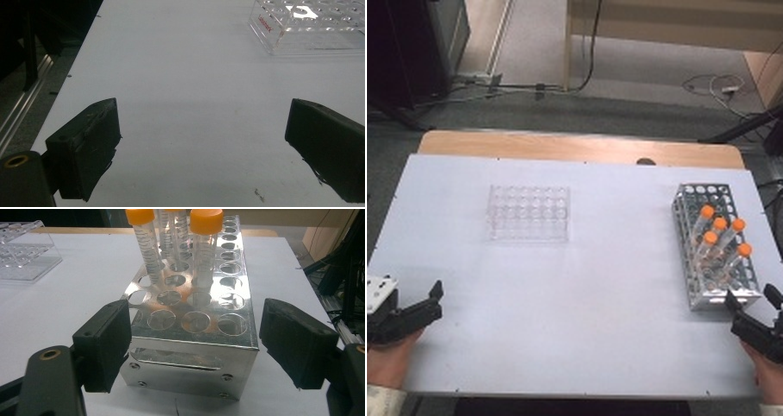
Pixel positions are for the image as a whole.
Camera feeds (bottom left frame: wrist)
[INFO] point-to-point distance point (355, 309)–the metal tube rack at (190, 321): 150.7 centimetres
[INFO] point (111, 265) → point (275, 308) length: 31.9 centimetres
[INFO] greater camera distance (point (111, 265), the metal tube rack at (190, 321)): point (111, 265)
